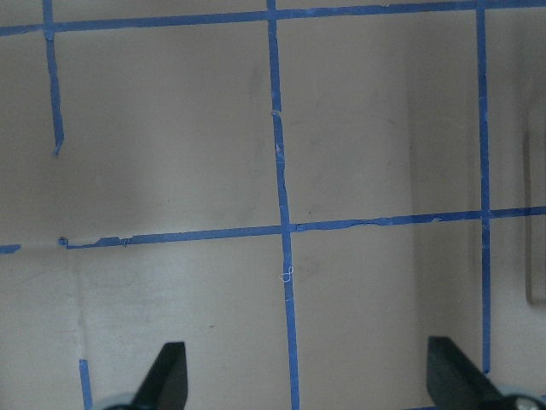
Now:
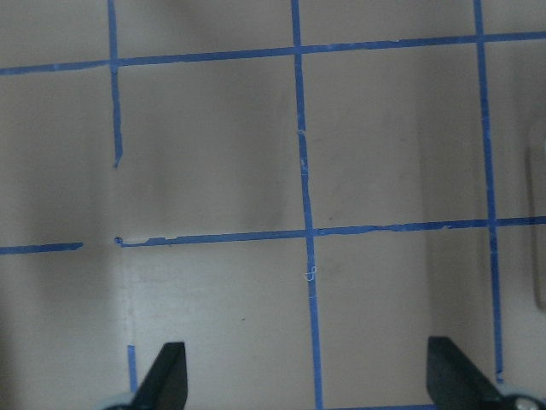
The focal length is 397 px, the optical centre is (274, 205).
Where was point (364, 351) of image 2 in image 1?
[346, 356]
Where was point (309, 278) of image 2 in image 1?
[285, 280]
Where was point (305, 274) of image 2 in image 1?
[281, 275]
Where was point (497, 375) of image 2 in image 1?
[485, 375]
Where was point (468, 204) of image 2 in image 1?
[461, 195]
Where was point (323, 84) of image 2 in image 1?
[301, 56]
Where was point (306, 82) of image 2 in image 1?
[281, 54]
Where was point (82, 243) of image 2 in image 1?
[19, 245]
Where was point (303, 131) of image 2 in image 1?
[278, 111]
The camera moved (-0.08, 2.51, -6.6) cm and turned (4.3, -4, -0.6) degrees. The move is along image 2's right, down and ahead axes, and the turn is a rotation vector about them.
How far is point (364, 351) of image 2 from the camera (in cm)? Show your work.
In image 1: (346, 356)
Lens distortion: small
Without the rotation = (346, 356) rotated by (-4.3, 4, 0.6) degrees = (376, 395)
Disparity in y = 395 - 351 = 44 px
Pixels from centre = 395 - 205 = 190 px
Depth = (focal length × move down - pixels from centre × move ahead) / disparity = (397 × 2.51 - 190 × (-6.6)) / 44 = (996.47 - (-1254)) / 44 = 2250.47 / 44 = 51.1 cm
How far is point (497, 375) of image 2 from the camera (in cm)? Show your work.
In image 1: (485, 375)
Lens distortion: small
Without the rotation = (485, 375) rotated by (-4.3, 4, 0.6) degrees = (529, 422)
Disparity in y = 422 - 375 = 47 px
Pixels from centre = 422 - 205 = 217 px
Depth = (focal length × move down - pixels from centre × move ahead) / disparity = (397 × 2.51 - 217 × (-6.6)) / 47 = (996.47 - (-1432.2)) / 47 = 2428.67 / 47 = 51.7 cm
